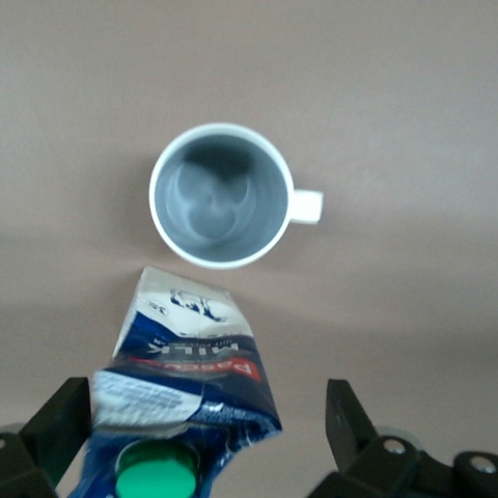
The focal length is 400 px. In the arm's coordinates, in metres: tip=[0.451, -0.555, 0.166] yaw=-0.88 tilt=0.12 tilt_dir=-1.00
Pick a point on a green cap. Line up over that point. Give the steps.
Green cap: at (155, 469)
Where the gripper would land: (208, 405)
Error right in the picture ~ -0.019 m
Error up in the picture ~ -0.001 m
Picture right, in the arm's axes = (cos(yaw), sin(yaw)) = (cos(-0.88), sin(-0.88)) = (0.637, -0.771)
Picture up, in the arm's axes = (-sin(yaw), cos(yaw)) = (0.771, 0.637)
Move = error right * picture right + error up * picture up = -0.019 * (0.637, -0.771) + (-0.001) * (0.771, 0.637) = (-0.013, 0.014) m
Target = tip + move = (0.451, -0.555) + (-0.013, 0.014) = (0.438, -0.541) m
Distance to move = sqrt((-0.013)**2 + 0.014**2) = 0.019 m
Lined up before moving (within 0.02 m)? 0.019 < 0.02, so yes
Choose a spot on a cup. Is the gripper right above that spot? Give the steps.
Cup: at (224, 197)
Where the gripper would land: (208, 405)
Error right in the picture ~ 0.024 m
Error up in the picture ~ 0.090 m
Picture right, in the arm's axes = (cos(yaw), sin(yaw)) = (cos(-0.88), sin(-0.88)) = (0.637, -0.771)
Picture up, in the arm's axes = (-sin(yaw), cos(yaw)) = (0.771, 0.637)
Move = error right * picture right + error up * picture up = 0.024 * (0.637, -0.771) + 0.090 * (0.771, 0.637) = (0.085, 0.039) m
Target = tip + move = (0.451, -0.555) + (0.085, 0.039) = (0.536, -0.516) m
Distance to move = sqrt(0.085**2 + 0.039**2) = 0.094 m
Lined up (within 0.02 m)? 0.094 >= 0.02, so no
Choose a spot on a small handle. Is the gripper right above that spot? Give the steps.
Small handle: at (307, 201)
Where the gripper would land: (208, 405)
Error right in the picture ~ 0.068 m
Error up in the picture ~ 0.084 m
Picture right, in the arm's axes = (cos(yaw), sin(yaw)) = (cos(-0.88), sin(-0.88)) = (0.637, -0.771)
Picture up, in the arm's axes = (-sin(yaw), cos(yaw)) = (0.771, 0.637)
Move = error right * picture right + error up * picture up = 0.068 * (0.637, -0.771) + 0.084 * (0.771, 0.637) = (0.108, 0.001) m
Target = tip + move = (0.451, -0.555) + (0.108, 0.001) = (0.559, -0.554) m
Distance to move = sqrt(0.108**2 + 0.001**2) = 0.108 m
Lined up (within 0.02 m)? 0.108 >= 0.02, so no
